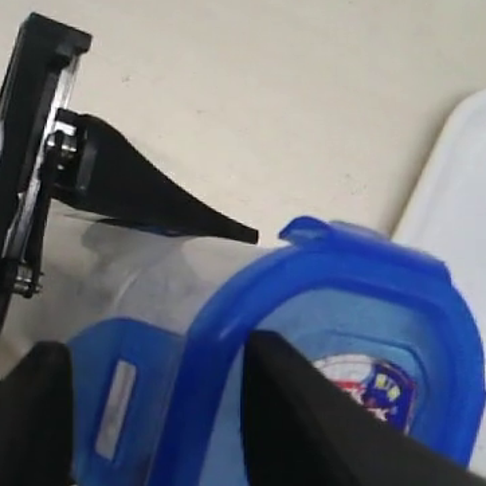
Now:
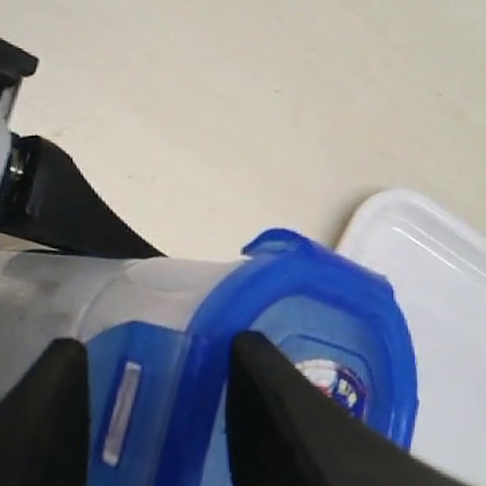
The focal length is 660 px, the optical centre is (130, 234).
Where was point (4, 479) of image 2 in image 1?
on the gripper
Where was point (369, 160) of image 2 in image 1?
[457, 62]
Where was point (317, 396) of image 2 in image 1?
on the gripper
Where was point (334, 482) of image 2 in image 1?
on the gripper
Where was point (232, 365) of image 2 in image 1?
on the gripper
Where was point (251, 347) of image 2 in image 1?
on the gripper
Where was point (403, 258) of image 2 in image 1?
out of view
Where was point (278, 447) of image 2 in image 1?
on the gripper
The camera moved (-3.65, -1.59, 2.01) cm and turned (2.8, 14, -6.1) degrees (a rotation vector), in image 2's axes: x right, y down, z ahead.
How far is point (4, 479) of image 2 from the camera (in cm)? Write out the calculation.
In image 1: it moves with the camera, so can't triangulate
Depth ≈ 7.0 cm
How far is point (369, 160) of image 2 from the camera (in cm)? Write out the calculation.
In image 1: (457, 62)
Lens distortion: small
Without the rotation = (457, 62) rotated by (-2.8, -14, 6.1) degrees = (285, 133)
Shift in x = 285 − 369 = -84 px
Pixels from centre = 285 − 130 = 155 px
Depth = (focal length × move right − pixels from centre × move ahead) / shift = (660 × (-3.65) − 155 × 2.01) / (-84) = (-2409 − 311.55) / (-84) = -2720.55 / (-84) = 32.4 cm
